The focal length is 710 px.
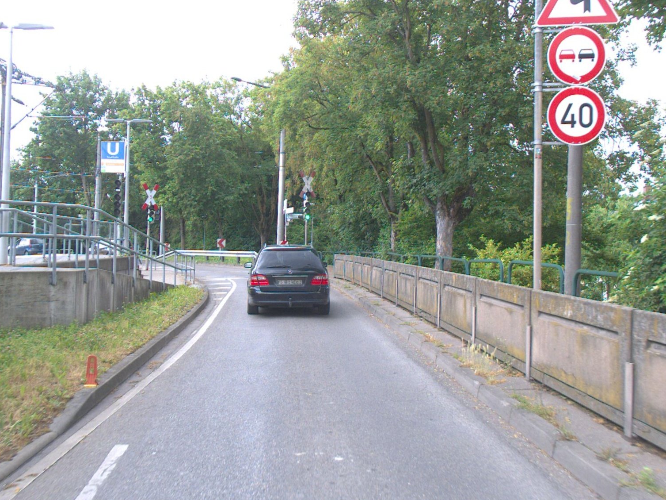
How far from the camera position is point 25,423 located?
17.8 feet

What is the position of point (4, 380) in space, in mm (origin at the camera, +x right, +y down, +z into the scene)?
(-3105, 1170, 6660)

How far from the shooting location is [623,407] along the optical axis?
5.47 m

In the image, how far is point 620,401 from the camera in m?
5.55

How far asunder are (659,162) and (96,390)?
26.9 feet

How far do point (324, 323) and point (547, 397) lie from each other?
23.6 feet

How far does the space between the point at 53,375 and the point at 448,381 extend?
165 inches

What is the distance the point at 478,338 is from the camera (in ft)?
31.0

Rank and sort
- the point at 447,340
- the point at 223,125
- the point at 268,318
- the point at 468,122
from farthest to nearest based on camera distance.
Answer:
the point at 223,125, the point at 468,122, the point at 268,318, the point at 447,340

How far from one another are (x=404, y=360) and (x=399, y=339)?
192 centimetres

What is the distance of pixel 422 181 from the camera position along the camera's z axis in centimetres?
2375

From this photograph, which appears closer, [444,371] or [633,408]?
[633,408]

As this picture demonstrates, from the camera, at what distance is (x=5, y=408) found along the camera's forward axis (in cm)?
579

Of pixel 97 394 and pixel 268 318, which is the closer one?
pixel 97 394

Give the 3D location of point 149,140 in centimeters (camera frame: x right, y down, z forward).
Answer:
(-1270, -723, 4883)

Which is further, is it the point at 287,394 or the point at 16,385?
the point at 287,394

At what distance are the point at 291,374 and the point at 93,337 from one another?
2.71 metres

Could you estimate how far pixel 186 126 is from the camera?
153 ft

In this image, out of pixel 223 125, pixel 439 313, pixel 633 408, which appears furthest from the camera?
pixel 223 125

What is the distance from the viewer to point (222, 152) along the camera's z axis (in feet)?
157

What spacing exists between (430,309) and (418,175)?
1157 cm

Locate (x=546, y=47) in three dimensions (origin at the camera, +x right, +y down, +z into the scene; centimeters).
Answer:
(226, -205, 762)

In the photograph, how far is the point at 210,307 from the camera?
1665 cm
